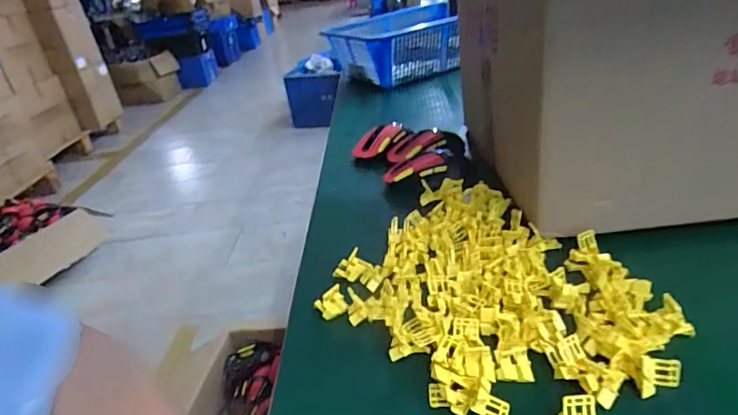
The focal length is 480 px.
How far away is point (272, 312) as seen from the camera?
174.0 cm

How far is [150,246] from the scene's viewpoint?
6.645ft

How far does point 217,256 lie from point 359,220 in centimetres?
146.5

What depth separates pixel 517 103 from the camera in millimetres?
562

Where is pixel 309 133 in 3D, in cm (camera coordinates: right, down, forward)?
(-33.9, -41.7, 273.9)

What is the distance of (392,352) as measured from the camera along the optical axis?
0.37 metres

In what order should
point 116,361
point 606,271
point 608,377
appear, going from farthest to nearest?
point 606,271, point 116,361, point 608,377

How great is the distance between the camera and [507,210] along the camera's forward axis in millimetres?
525

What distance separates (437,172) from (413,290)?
0.21m

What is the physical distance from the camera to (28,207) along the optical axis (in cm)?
201.7

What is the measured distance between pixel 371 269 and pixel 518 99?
0.870 ft

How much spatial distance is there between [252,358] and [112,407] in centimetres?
87.8

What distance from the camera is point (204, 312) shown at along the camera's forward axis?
182.3 cm

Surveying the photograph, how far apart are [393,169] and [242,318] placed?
1.33 m

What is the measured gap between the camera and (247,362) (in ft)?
3.77

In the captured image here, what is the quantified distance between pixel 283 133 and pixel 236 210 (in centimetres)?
95.0

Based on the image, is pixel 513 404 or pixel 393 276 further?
pixel 393 276

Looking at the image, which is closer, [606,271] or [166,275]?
[606,271]

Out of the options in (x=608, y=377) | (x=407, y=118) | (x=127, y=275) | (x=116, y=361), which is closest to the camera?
(x=608, y=377)

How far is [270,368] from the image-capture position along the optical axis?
1121mm

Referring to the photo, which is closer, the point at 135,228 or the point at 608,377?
the point at 608,377

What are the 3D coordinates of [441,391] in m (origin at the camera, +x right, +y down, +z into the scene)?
(0.049, 0.125, 0.328)

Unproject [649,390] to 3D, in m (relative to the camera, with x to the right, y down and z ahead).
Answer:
(0.177, 0.116, 0.306)
